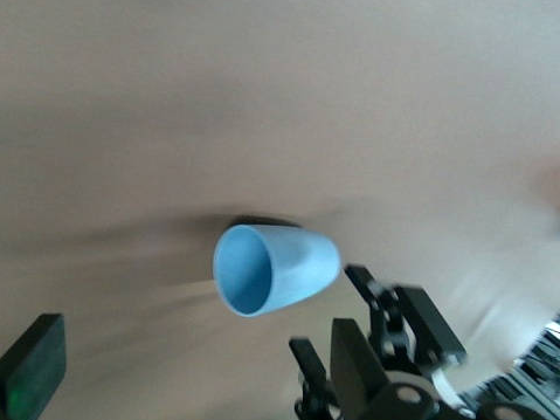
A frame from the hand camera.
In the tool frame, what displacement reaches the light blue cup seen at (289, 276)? right: 6.1 centimeters, down: 4.1 centimeters, forward: 20.2 centimeters
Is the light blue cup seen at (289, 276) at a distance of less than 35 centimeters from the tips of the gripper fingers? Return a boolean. true
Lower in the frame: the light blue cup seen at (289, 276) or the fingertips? the fingertips
